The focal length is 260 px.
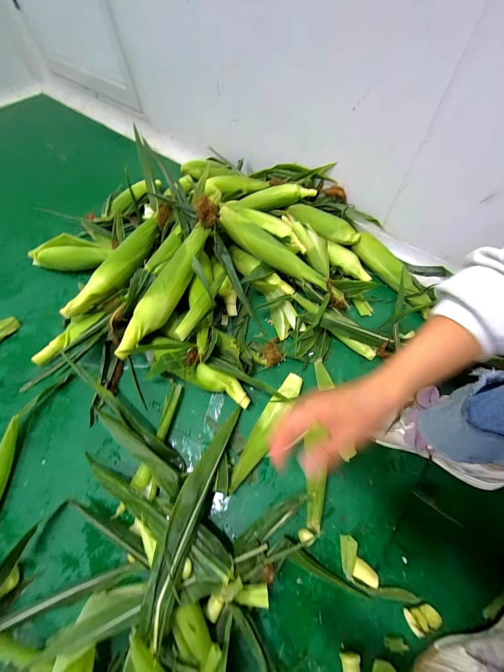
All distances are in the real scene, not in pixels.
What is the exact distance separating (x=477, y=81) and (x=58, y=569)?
0.974 metres

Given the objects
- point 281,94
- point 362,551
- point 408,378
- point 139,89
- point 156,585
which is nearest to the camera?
point 408,378

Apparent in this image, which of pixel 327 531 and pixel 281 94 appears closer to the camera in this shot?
pixel 327 531

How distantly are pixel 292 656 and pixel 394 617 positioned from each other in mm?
141

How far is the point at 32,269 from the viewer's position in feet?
2.190

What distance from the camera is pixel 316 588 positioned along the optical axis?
35.2 cm

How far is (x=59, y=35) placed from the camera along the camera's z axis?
3.341 feet

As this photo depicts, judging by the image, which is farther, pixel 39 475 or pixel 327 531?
pixel 39 475

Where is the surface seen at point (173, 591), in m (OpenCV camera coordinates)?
(-0.091, 0.296, 0.299)

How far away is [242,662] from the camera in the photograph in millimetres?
314

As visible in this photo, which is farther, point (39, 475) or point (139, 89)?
point (139, 89)

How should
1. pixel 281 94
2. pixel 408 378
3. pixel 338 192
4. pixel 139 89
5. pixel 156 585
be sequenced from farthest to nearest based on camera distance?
pixel 139 89 > pixel 338 192 > pixel 281 94 > pixel 156 585 > pixel 408 378

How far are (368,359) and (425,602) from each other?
348mm

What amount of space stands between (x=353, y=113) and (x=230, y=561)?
2.652 feet

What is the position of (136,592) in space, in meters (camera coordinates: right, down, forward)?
(-0.156, 0.345, 0.348)

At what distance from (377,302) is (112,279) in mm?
555

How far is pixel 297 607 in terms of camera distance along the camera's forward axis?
1.137 ft

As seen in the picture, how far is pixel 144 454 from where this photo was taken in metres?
0.404

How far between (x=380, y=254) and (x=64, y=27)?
145.4 cm

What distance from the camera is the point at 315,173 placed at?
64.0cm

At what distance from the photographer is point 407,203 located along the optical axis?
0.567 meters

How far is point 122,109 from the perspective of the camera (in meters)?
1.019

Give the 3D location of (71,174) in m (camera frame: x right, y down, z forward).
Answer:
(-0.712, -0.637, 1.022)
